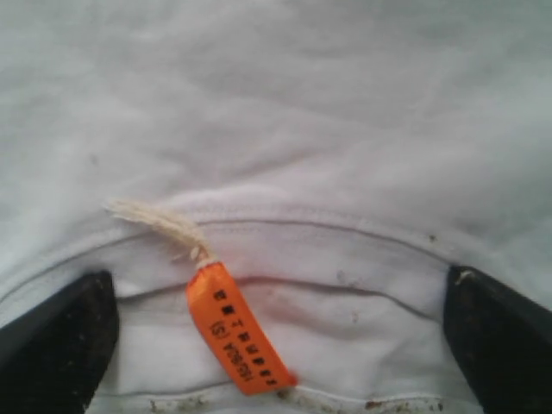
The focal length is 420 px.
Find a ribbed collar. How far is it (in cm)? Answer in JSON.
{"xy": [362, 237], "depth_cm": 11.8}
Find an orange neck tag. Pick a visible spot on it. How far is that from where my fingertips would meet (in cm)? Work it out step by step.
Where the fingertips would meet: pixel (280, 301), depth ≈ 12.0 cm
Orange neck tag: pixel (231, 339), depth ≈ 11.0 cm
Ahead = object depth − fingertip depth = 11.0 − 12.0 = -1.0 cm
Right of the fingertips ≈ -1.3 cm
Down from the fingertips ≈ 0.7 cm
Distance = √(ahead² + right² + down²) = √((-1.0)² + (-1.3)² + 0.7²) = 1.8 cm
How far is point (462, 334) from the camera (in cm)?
11.2
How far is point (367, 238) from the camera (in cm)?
11.8
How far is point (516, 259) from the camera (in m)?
0.121
